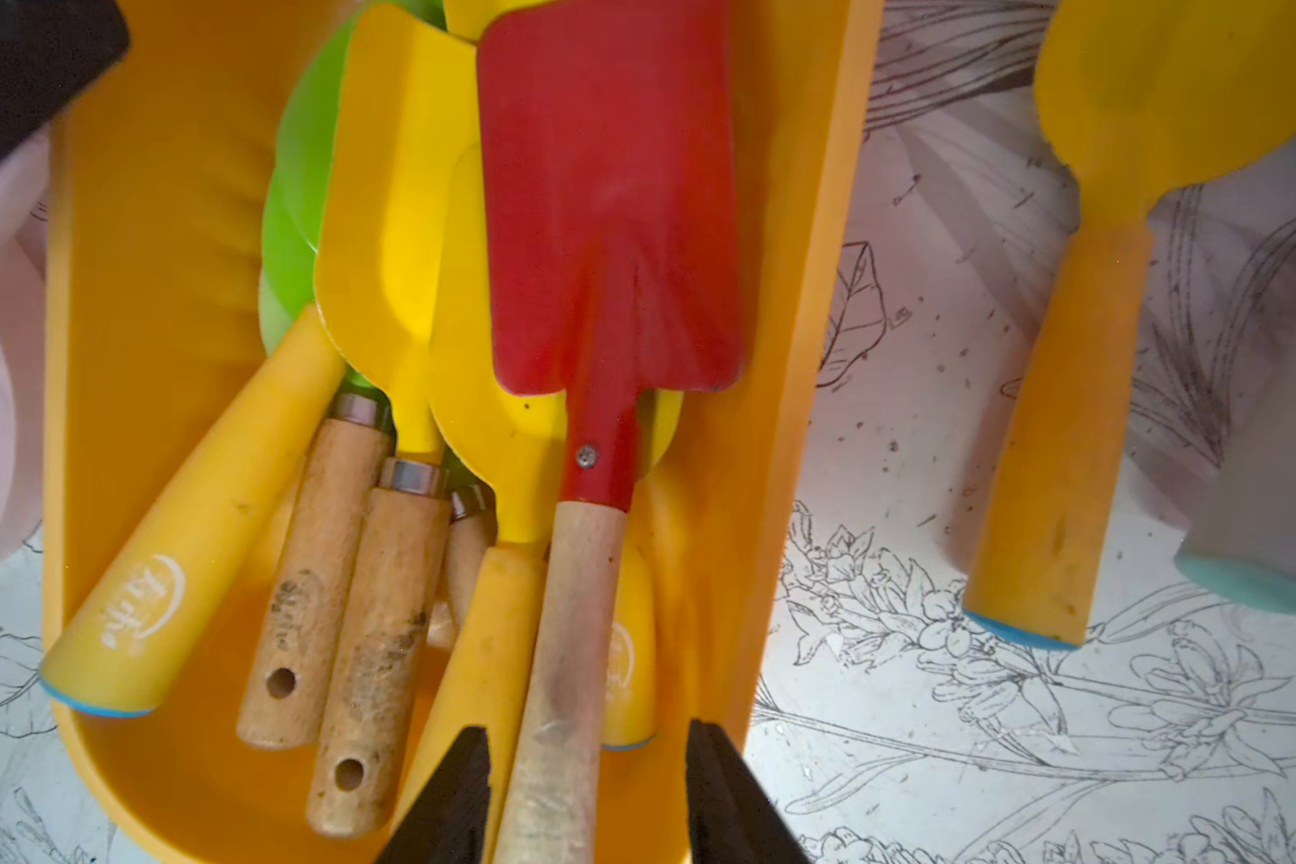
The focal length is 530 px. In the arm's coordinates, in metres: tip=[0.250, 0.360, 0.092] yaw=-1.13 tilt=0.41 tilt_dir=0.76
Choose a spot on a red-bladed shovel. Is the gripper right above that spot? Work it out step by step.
Red-bladed shovel: at (606, 195)
Spot straight below the gripper: (601, 714)
Gap right in the picture ≈ -0.003 m
Gap up in the picture ≈ 0.103 m
Picture right, in the arm's axes = (cos(yaw), sin(yaw)) = (cos(-1.13), sin(-1.13)) = (0.427, -0.904)
Picture up, in the arm's axes = (-sin(yaw), cos(yaw)) = (0.904, 0.427)
Move = gap right × picture right + gap up × picture up = -0.003 × (0.427, -0.904) + 0.103 × (0.904, 0.427) = (0.092, 0.047) m
Goal = tip + move = (0.250, 0.360) + (0.092, 0.047) = (0.342, 0.407) m
Length of the move = √(0.092² + 0.047²) = 0.103 m
Lined up (within 0.02 m)? 0.103 ≥ 0.02, so no
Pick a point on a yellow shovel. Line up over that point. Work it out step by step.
Yellow shovel: at (1074, 401)
Spot straight below the gripper: (601, 714)
Gap right in the picture ≈ 0.114 m
Gap up in the picture ≈ 0.061 m
Picture right, in the arm's axes = (cos(yaw), sin(yaw)) = (cos(-1.13), sin(-1.13)) = (0.427, -0.904)
Picture up, in the arm's axes = (-sin(yaw), cos(yaw)) = (0.904, 0.427)
Move = gap right × picture right + gap up × picture up = 0.114 × (0.427, -0.904) + 0.061 × (0.904, 0.427) = (0.104, -0.077) m
Goal = tip + move = (0.250, 0.360) + (0.104, -0.077) = (0.354, 0.283) m
Length of the move = √(0.104² + (-0.077)²) = 0.129 m
Already lined up (within 0.02 m)? 0.129 ≥ 0.02, so no
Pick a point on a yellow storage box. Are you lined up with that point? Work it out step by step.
Yellow storage box: at (157, 237)
Spot straight below the gripper: (601, 714)
Gap right in the picture ≈ -0.115 m
Gap up in the picture ≈ 0.096 m
Picture right, in the arm's axes = (cos(yaw), sin(yaw)) = (cos(-1.13), sin(-1.13)) = (0.427, -0.904)
Picture up, in the arm's axes = (-sin(yaw), cos(yaw)) = (0.904, 0.427)
Move = gap right × picture right + gap up × picture up = -0.115 × (0.427, -0.904) + 0.096 × (0.904, 0.427) = (0.038, 0.145) m
Goal = tip + move = (0.250, 0.360) + (0.038, 0.145) = (0.288, 0.505) m
Length of the move = √(0.038² + 0.145²) = 0.150 m
Lined up (within 0.02 m)? 0.150 ≥ 0.02, so no
